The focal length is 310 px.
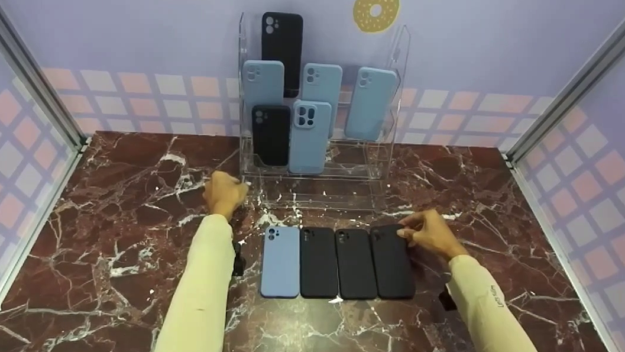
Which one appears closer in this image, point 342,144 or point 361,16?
point 361,16

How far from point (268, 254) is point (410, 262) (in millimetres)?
292

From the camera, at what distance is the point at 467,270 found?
1.672ft

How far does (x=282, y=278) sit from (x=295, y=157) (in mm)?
246

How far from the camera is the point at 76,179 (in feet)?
2.272

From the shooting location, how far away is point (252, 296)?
1.901 feet

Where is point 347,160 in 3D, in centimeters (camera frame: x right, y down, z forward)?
(9.1, -4.2, 82.1)

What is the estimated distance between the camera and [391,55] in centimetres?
66.6

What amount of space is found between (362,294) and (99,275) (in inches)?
19.73

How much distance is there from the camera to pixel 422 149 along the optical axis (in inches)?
34.78

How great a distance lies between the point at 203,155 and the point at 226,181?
260mm

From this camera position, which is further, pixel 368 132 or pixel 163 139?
pixel 163 139

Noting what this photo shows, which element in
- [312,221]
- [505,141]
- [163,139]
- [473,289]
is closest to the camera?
[473,289]

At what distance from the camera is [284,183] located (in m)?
0.751

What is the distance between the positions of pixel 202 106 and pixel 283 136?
0.859 feet

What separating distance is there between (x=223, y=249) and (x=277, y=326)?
206mm

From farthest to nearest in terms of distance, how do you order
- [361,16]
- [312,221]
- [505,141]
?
1. [505,141]
2. [312,221]
3. [361,16]

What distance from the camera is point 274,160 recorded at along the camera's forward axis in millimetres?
660

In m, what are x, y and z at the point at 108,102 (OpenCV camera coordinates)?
(-0.487, -0.174, 0.727)

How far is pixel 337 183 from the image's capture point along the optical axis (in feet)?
2.530

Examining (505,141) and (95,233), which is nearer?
(95,233)

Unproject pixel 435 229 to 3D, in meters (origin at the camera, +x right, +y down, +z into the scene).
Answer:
(0.231, 0.099, 0.587)

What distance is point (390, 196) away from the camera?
761 mm
